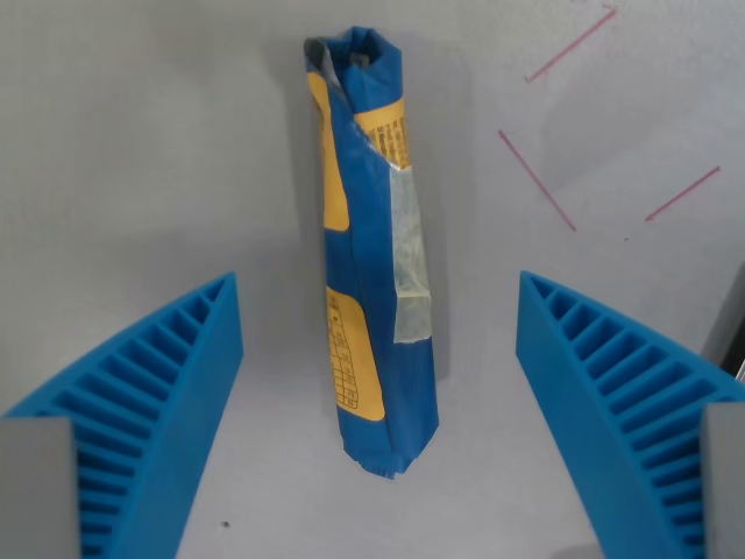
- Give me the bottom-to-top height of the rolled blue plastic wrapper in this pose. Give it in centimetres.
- about 3.7 centimetres
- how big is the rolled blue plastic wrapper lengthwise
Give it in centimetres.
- about 15.4 centimetres
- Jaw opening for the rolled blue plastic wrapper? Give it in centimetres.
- about 3.3 centimetres
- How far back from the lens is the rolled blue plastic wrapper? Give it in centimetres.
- about 22.1 centimetres
